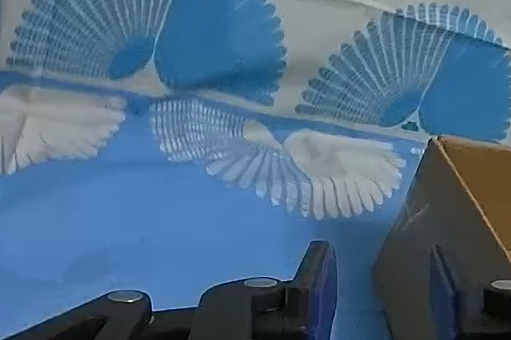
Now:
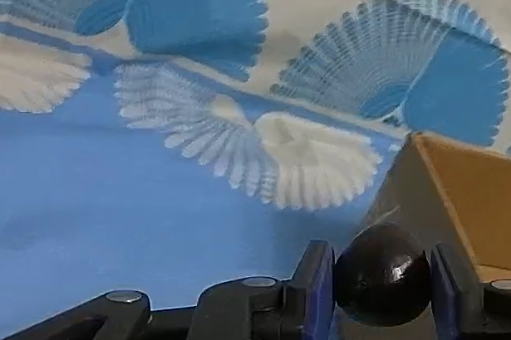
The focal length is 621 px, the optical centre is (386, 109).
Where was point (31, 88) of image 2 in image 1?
[75, 134]
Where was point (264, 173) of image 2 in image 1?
[300, 189]
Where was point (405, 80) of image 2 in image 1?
[418, 87]
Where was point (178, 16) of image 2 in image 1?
[202, 52]
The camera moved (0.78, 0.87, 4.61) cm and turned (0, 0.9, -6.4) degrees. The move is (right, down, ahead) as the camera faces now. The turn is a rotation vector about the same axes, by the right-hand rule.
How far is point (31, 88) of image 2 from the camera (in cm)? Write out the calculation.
Same point in image 1: (75, 134)
Lens distortion: too large to triangulate
Depth ≈ 47.0 cm
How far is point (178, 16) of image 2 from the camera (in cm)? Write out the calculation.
Same point in image 1: (202, 52)
Lens distortion: too large to triangulate
Depth ≈ 53.8 cm
